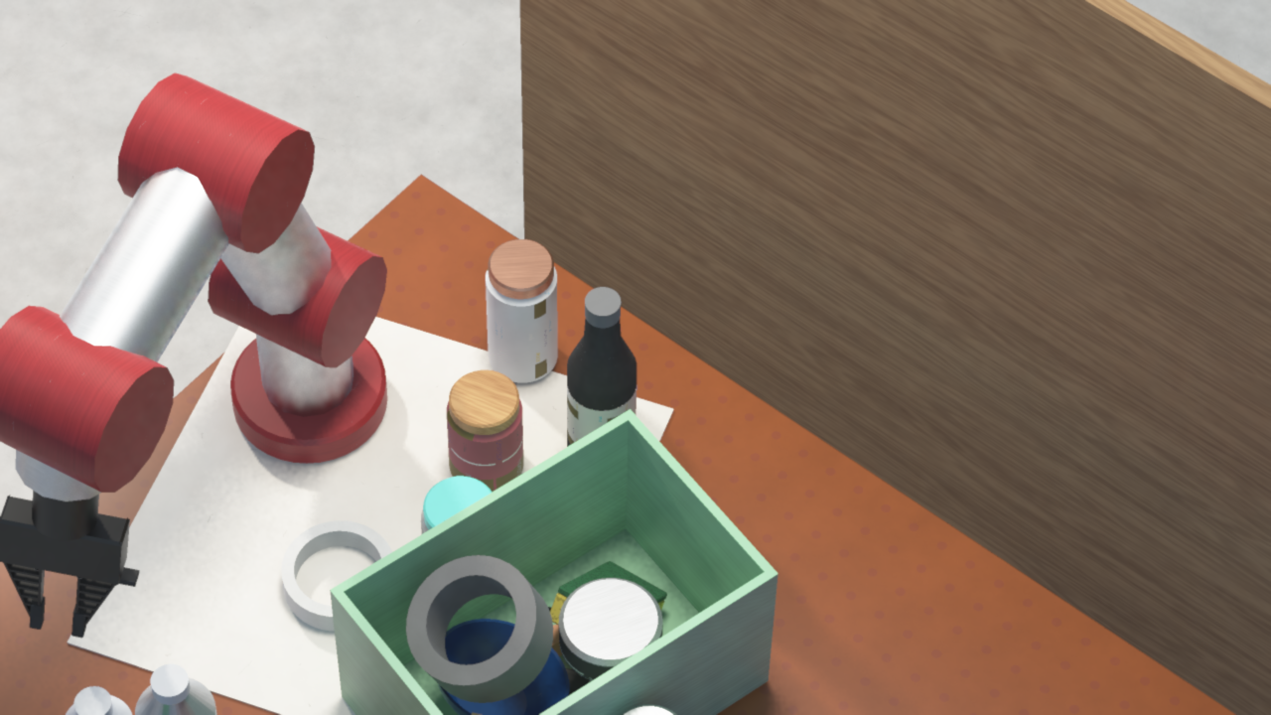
The distance from the camera to the bottle at (x=600, y=368) is 2.85 metres.
The depth of the jar at (x=521, y=310) is 2.95 metres.
From the can at (x=607, y=625) to the spot at (x=646, y=462) it is 0.15 metres.
Along the camera's viewing axis, the can at (x=607, y=625) is 2.75 metres out.
The camera's distance to the spot at (x=1209, y=302) comes out to 2.78 metres.
